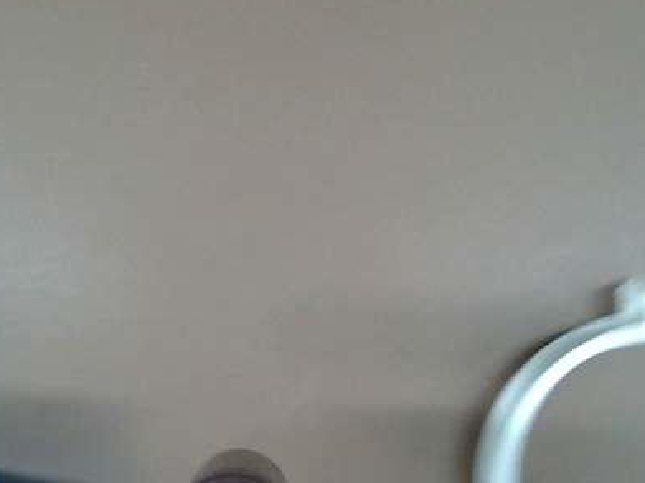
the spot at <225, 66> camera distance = 33cm.
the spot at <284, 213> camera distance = 32cm.
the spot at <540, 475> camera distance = 33cm.
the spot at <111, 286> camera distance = 31cm.
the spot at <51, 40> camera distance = 32cm.
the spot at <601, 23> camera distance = 35cm.
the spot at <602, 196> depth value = 34cm.
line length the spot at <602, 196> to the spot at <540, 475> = 15cm.
